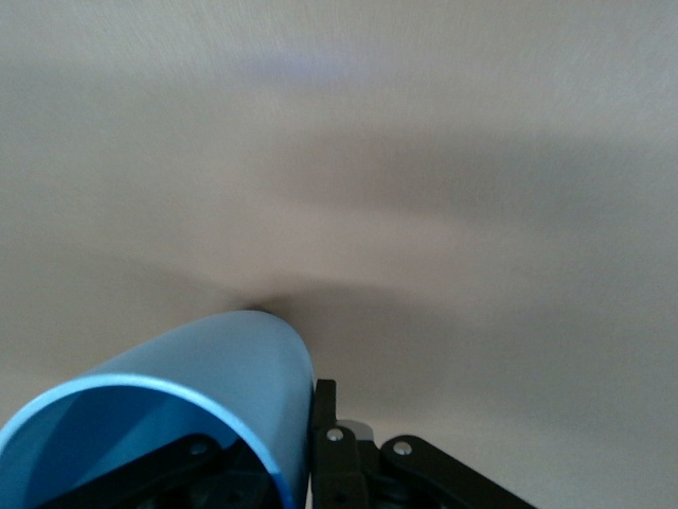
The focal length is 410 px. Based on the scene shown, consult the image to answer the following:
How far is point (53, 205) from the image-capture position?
0.610 ft

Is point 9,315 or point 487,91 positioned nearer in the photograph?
point 487,91

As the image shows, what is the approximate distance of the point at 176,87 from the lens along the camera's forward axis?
16.5cm

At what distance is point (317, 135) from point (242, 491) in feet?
0.427

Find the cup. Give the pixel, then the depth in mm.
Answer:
(200, 383), 101 mm

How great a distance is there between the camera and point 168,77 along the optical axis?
16.3 centimetres

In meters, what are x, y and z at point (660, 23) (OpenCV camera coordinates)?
(0.117, -0.085, 0.150)

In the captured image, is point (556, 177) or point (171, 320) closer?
point (556, 177)

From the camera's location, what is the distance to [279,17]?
6.05 inches

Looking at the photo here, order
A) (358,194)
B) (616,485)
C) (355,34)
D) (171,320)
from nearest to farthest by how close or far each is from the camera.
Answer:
(355,34)
(358,194)
(171,320)
(616,485)

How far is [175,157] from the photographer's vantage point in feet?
0.575

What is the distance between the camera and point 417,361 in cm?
21.0

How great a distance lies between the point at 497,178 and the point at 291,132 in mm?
89

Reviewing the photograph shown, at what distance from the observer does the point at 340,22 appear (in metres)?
0.154

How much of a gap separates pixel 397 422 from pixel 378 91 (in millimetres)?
170

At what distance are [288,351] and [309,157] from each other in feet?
0.263

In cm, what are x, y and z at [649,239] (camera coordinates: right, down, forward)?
(13.7, -0.8, 18.0)

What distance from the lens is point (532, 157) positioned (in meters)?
0.169
